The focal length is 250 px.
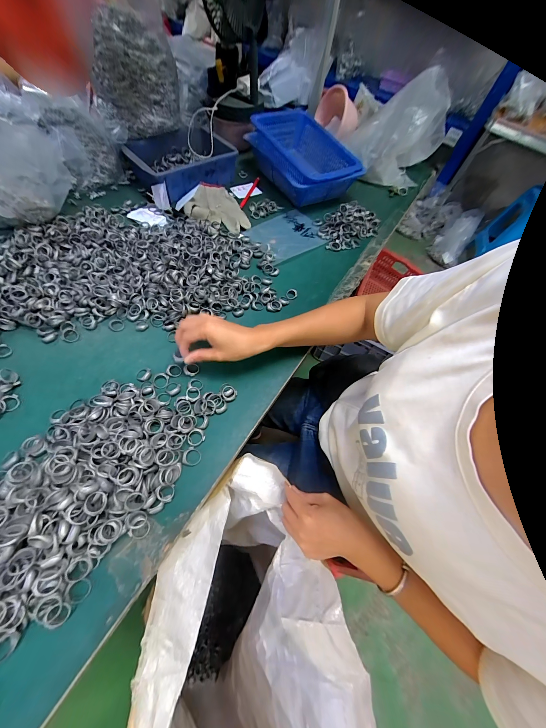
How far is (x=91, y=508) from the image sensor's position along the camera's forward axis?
11.13 inches

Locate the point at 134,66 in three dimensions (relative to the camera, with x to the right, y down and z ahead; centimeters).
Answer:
(-31.4, -67.6, 56.9)

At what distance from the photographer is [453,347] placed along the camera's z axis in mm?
232

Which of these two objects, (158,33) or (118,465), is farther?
(158,33)

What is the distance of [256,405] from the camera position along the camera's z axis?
393 millimetres

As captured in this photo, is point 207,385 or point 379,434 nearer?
point 379,434

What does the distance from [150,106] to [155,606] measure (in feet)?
3.237

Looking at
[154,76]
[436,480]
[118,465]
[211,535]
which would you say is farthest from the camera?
[154,76]

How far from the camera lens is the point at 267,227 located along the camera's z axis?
62.1cm

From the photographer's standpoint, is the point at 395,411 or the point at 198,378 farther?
the point at 198,378

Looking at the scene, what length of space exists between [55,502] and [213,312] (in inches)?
13.15

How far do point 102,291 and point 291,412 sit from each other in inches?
17.31

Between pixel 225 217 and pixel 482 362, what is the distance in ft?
2.025

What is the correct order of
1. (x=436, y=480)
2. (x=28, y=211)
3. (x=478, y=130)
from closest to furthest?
(x=436, y=480)
(x=28, y=211)
(x=478, y=130)

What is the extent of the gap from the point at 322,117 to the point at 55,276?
93.4 centimetres

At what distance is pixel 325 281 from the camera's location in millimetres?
544

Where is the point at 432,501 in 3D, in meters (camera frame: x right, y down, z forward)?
(0.137, 0.118, 0.215)

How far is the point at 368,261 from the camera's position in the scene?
0.587 metres

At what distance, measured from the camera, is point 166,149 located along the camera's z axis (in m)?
0.684

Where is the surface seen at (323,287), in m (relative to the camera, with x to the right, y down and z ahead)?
(0.108, -0.163, 0.532)

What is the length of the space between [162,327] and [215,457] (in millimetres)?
246

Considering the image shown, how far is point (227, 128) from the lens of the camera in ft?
2.470

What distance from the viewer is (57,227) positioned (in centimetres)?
50.5
